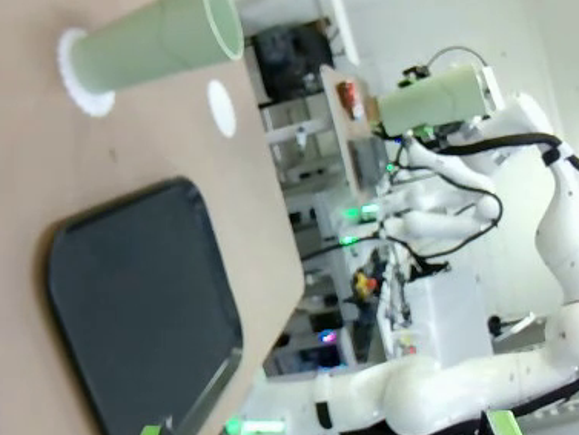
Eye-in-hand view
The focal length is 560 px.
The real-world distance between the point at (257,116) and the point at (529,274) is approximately 4039 mm.
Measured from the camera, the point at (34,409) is 379 mm away.
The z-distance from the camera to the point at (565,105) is 4325 mm.
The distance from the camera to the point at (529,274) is 4483 mm.
